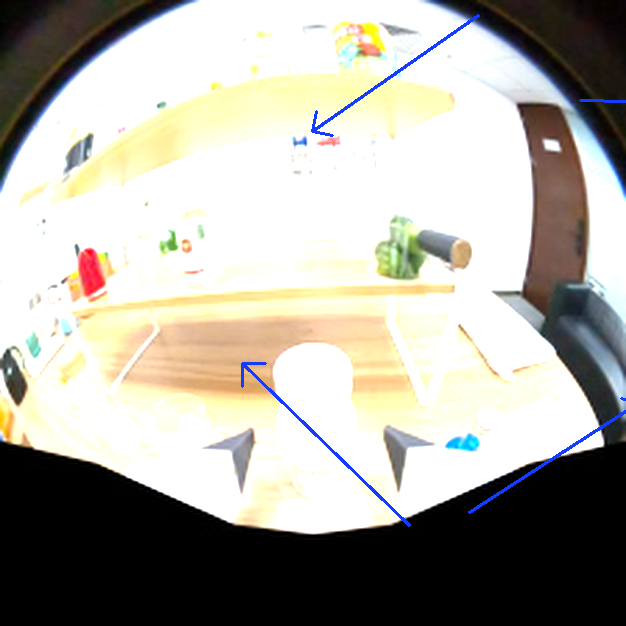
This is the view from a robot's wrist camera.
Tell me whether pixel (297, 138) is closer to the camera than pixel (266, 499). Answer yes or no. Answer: No
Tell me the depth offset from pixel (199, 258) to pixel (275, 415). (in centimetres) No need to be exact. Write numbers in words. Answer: Eight centimetres
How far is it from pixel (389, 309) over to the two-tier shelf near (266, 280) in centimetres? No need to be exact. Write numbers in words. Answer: Twenty-eight centimetres
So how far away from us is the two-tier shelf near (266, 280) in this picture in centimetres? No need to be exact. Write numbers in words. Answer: Twenty-one centimetres
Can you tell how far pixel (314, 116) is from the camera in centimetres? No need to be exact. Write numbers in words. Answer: Nineteen centimetres
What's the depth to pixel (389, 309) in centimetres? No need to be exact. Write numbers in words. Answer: Forty-two centimetres
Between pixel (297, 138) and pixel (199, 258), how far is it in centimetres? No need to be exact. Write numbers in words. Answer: One hundred ninety-three centimetres
